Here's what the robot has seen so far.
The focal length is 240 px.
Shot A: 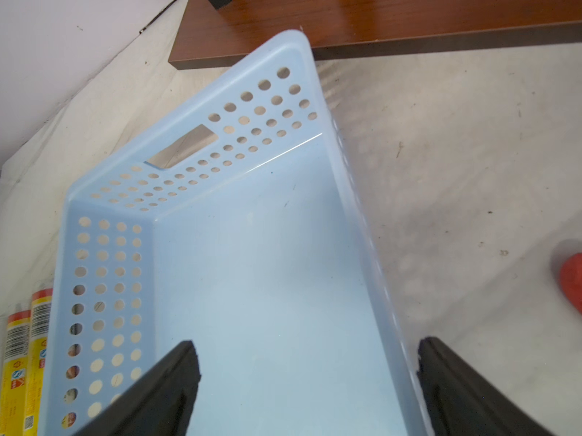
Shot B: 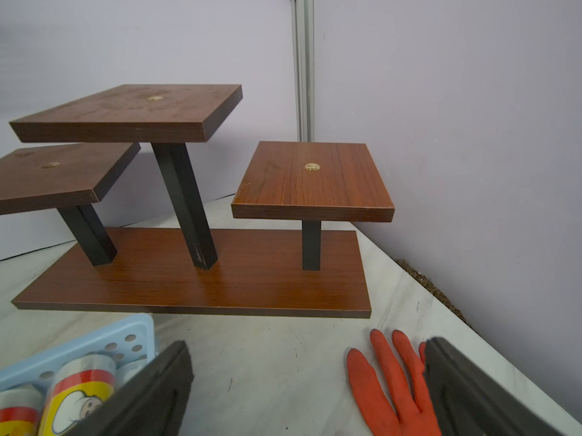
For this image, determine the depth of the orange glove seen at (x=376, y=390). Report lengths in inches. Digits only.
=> 9
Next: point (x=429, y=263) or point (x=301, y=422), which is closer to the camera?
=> point (x=301, y=422)
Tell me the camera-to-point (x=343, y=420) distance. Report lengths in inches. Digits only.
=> 9
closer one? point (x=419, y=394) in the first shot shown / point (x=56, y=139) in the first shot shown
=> point (x=419, y=394) in the first shot shown
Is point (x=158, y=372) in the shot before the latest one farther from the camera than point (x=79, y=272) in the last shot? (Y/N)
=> N
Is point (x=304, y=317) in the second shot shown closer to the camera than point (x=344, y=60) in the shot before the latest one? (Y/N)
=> N
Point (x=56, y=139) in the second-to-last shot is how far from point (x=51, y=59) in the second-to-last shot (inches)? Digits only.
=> 5
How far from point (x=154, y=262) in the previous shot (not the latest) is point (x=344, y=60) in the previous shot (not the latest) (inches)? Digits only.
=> 11
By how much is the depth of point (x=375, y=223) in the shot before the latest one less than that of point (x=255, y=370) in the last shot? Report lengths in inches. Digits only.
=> 4
